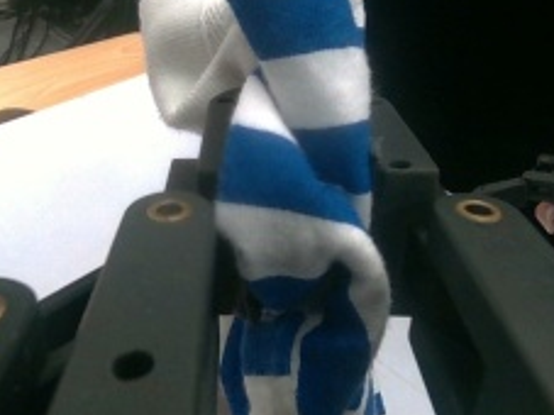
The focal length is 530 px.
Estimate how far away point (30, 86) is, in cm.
51.1
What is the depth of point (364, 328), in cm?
8.3
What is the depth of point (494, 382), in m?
0.062
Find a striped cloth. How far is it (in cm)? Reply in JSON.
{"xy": [298, 396], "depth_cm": 8.6}
